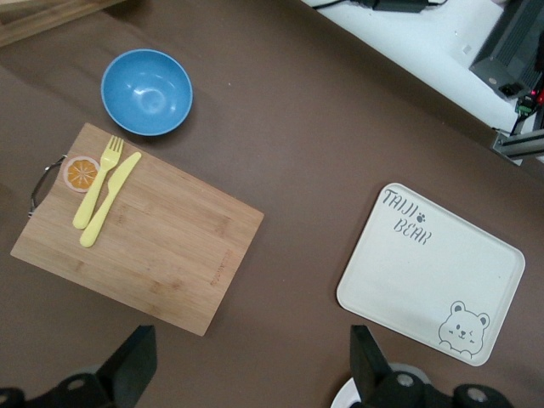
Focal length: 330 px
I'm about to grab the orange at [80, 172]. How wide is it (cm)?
It measures about 4.9 centimeters.

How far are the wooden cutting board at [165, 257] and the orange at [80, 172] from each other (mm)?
Around 190 millimeters.

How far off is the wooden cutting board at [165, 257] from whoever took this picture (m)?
The wooden cutting board at [165, 257] sits about 0.548 meters away.

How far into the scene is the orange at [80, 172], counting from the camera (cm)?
It's 52.0 centimeters away.

